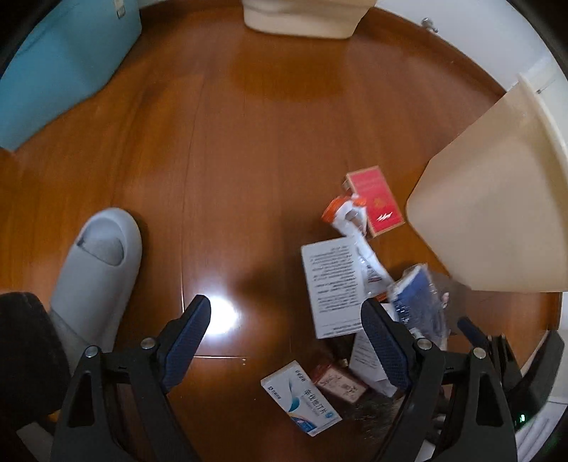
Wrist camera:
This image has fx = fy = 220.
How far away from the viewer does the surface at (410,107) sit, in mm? 336 millimetres
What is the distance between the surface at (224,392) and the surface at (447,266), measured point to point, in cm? 37.4 centimetres
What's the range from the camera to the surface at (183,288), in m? 0.235 metres
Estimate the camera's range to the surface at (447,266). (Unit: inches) 10.9 inches
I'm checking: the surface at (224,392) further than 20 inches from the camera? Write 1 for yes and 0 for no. 0
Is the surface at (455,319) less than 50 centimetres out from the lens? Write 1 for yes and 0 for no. 1
